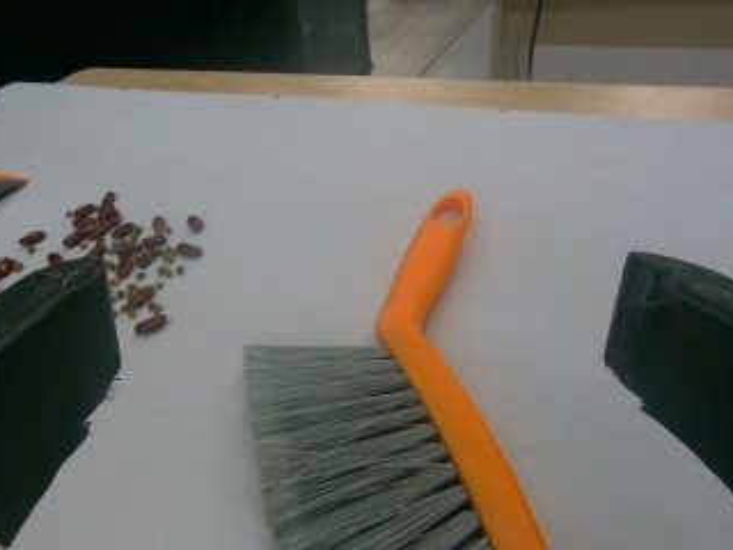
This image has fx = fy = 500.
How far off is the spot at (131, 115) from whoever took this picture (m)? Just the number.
0.459
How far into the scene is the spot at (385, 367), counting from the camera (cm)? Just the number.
20.2
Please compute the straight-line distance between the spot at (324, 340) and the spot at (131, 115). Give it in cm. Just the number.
36.1
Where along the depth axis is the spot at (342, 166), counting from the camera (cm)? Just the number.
34.1
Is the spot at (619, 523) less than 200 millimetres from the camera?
yep
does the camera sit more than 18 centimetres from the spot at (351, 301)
yep
